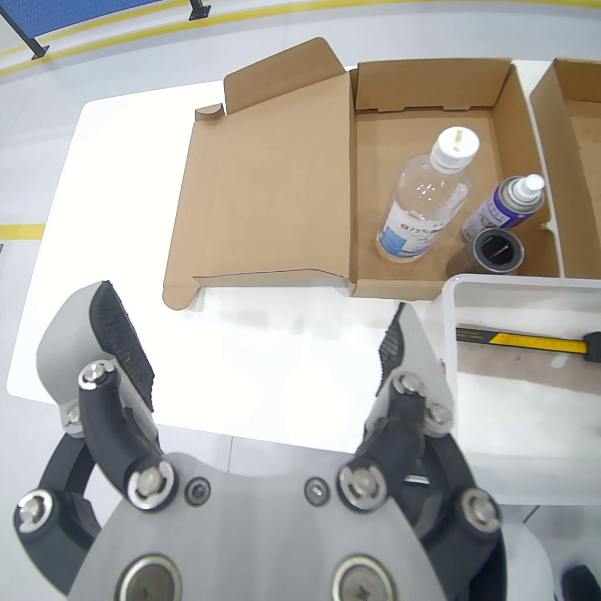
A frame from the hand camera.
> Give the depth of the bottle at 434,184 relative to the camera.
9 in
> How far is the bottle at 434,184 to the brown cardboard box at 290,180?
8 in
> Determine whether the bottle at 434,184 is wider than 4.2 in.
no
